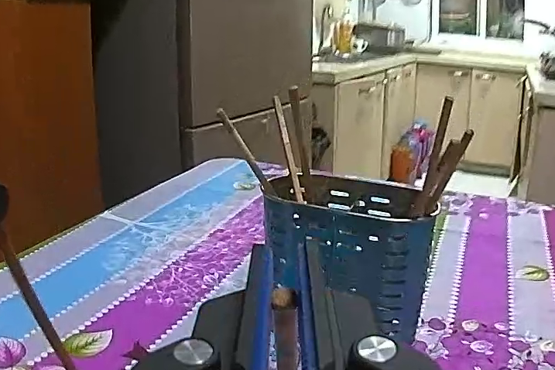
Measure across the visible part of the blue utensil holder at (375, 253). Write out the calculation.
True span ≈ 14.0 cm
Edge pixels: (267, 241), (428, 267)
Span in pixels = √((428 − 267)² + (267 − 241)²) = 163 px
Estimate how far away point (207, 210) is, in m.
0.714
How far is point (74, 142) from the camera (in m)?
1.096
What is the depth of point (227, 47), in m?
1.161
